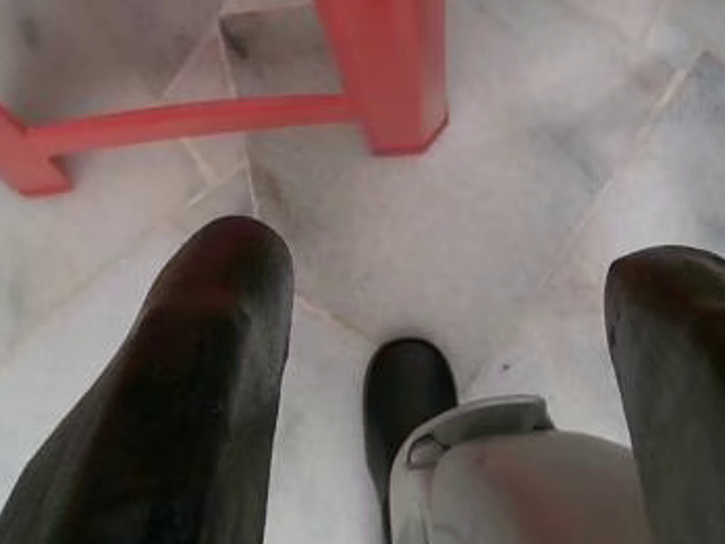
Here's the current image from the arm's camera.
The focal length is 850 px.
The distance from the camera to point (522, 84) is 649 mm.
The range from the camera to point (663, 219) is 645 mm.
distance from point (499, 59) to point (522, 84) is roughly 27 mm
Point (499, 59) sits 650 mm from the camera.
The camera is separated from point (557, 391) by 642 mm.
Seen from the camera, point (642, 127) lies at a depth of 648 mm.
